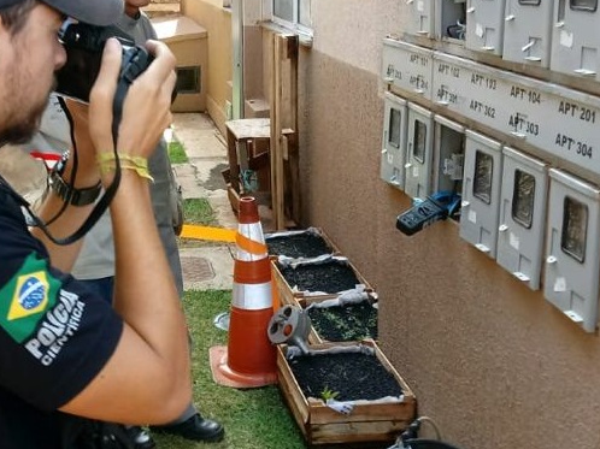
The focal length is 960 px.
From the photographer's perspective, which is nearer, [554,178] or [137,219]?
[137,219]

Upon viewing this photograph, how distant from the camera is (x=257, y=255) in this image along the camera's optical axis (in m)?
4.80

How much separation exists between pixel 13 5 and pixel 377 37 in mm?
3487

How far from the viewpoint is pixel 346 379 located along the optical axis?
14.4 feet

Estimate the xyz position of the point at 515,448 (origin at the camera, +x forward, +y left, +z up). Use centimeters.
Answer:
(311, -69, -71)

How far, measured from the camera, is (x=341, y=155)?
566 centimetres

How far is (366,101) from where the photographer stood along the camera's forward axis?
5075 millimetres

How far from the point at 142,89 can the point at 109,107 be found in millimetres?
67

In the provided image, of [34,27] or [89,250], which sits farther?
[89,250]

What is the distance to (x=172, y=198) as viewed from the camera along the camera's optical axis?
395 centimetres

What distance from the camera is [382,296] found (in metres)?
4.59

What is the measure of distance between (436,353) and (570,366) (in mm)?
1140

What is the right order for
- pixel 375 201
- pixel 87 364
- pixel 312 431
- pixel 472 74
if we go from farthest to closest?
pixel 375 201 → pixel 312 431 → pixel 472 74 → pixel 87 364

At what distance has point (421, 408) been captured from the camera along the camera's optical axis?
4070 millimetres

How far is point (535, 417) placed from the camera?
116 inches

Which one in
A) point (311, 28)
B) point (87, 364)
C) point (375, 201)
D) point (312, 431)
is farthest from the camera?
point (311, 28)

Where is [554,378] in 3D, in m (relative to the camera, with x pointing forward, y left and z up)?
(2.81, -0.73, -0.44)

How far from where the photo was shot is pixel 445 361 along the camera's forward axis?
3733 millimetres

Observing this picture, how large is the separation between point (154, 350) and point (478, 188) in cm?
200

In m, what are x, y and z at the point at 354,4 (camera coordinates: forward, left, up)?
(5.29, -0.30, 1.21)

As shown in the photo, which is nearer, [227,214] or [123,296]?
[123,296]

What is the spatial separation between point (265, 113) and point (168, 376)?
277 inches

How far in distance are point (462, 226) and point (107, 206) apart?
196cm
